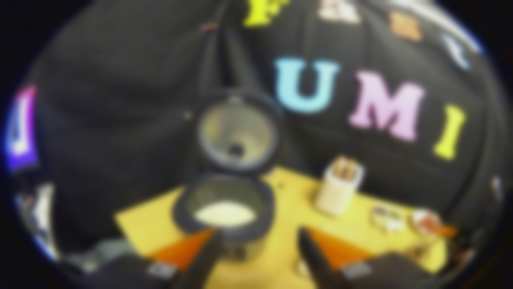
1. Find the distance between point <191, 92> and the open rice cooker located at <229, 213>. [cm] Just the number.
91.2
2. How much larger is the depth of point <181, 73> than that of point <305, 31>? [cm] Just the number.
21.5
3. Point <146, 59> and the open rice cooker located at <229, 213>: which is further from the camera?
point <146, 59>
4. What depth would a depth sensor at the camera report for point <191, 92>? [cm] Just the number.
101.2
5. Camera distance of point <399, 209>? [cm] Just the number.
50.8
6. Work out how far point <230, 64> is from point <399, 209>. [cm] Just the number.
127.7
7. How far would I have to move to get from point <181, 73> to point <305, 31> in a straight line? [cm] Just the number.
78.3
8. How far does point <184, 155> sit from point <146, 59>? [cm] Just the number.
74.4
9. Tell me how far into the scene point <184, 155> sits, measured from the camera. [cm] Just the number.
106.1
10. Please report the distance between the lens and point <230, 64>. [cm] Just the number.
92.7
